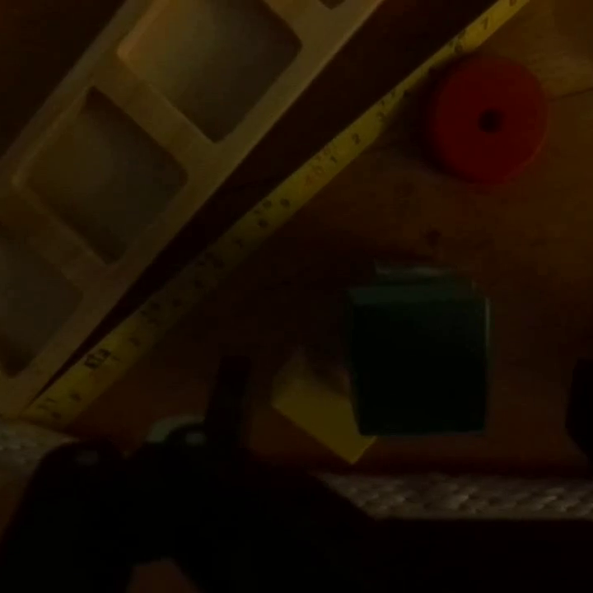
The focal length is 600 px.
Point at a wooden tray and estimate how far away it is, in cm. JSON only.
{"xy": [196, 68], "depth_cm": 18.6}
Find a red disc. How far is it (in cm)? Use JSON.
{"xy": [485, 122], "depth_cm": 18.6}
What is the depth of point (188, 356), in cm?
21.0
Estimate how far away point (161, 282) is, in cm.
20.2
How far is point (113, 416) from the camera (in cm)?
21.4
